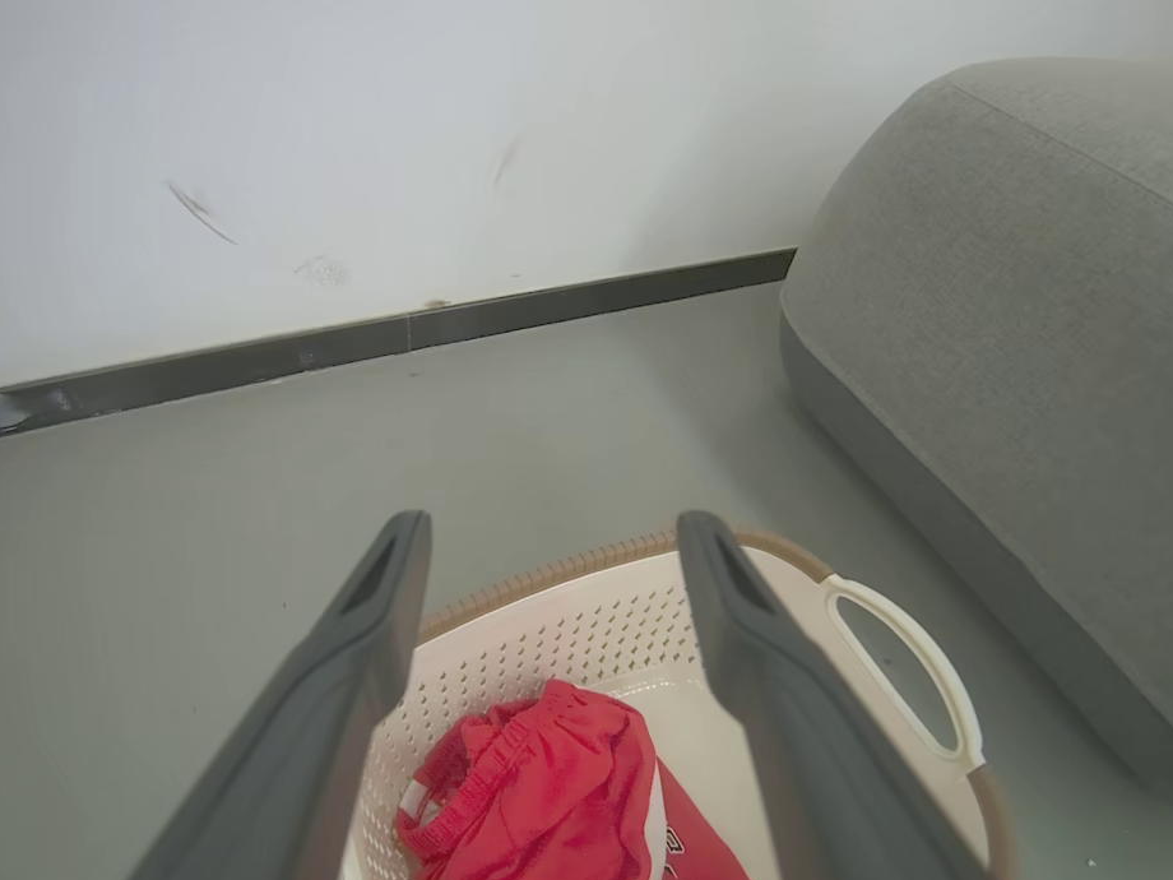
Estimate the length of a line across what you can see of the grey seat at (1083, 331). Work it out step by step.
Real size ≈ 45.3 cm
Edge pixels: (1083, 60), (1083, 713)
Size in pixels = 713 - 60 = 653 px
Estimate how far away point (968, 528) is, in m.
0.456
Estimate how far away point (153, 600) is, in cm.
44.2
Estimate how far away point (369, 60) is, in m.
0.446
